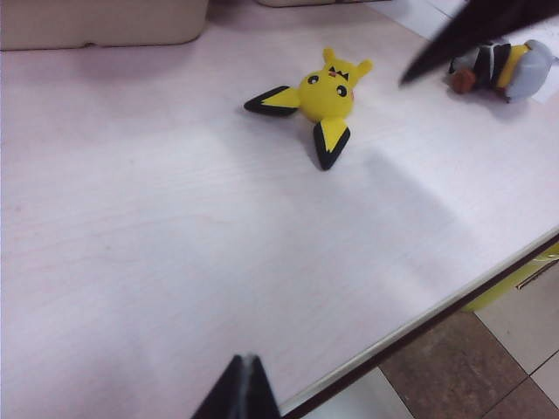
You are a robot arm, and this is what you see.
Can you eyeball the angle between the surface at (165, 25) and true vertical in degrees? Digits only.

14

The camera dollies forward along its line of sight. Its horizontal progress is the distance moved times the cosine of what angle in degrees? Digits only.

53

